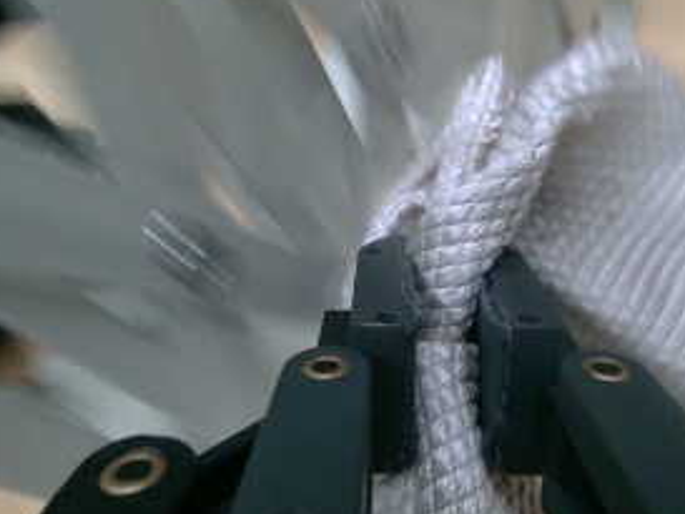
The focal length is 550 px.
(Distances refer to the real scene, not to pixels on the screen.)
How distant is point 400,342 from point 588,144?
60mm

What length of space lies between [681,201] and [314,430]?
97mm

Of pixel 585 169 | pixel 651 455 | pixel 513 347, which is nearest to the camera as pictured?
pixel 651 455

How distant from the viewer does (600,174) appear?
11.0 cm

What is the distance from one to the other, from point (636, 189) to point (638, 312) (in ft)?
0.087

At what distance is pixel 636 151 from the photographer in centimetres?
10.9

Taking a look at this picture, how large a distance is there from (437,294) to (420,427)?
2.3 centimetres

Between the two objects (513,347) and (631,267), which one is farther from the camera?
(631,267)

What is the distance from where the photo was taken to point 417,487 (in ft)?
0.256

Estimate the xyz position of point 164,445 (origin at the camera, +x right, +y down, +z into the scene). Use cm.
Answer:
(-2.0, 2.2, 6.4)

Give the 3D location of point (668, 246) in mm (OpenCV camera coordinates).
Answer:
(71, -2, 112)

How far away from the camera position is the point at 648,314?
10.6cm

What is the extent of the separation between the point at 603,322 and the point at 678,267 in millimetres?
22

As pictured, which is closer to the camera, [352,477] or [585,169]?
[352,477]

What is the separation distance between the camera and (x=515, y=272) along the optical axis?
0.301 ft

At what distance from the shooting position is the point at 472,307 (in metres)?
0.093

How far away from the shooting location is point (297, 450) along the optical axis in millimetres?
59

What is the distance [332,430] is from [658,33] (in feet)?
0.644

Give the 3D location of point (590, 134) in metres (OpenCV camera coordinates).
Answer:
(0.049, -0.024, 0.104)

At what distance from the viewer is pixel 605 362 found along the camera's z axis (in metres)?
0.070

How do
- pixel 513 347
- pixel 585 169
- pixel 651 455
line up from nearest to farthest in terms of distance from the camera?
1. pixel 651 455
2. pixel 513 347
3. pixel 585 169

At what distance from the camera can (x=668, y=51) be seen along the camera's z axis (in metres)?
0.180
